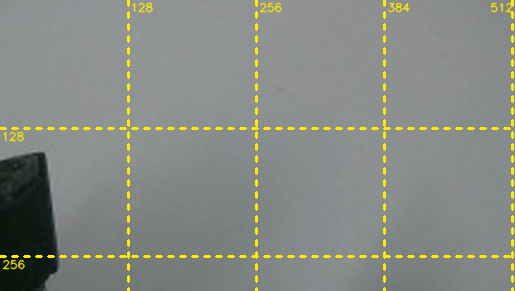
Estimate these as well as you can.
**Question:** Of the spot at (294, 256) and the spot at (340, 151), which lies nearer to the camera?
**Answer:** the spot at (294, 256)

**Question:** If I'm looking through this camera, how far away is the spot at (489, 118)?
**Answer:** approximately 20.2 centimetres

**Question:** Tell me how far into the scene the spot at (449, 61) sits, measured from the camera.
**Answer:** approximately 22.1 centimetres

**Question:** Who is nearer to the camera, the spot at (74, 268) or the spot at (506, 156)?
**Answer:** the spot at (74, 268)

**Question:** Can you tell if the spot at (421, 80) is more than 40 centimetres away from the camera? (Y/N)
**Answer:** N

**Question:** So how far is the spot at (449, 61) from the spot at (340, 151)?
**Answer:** approximately 7.4 centimetres

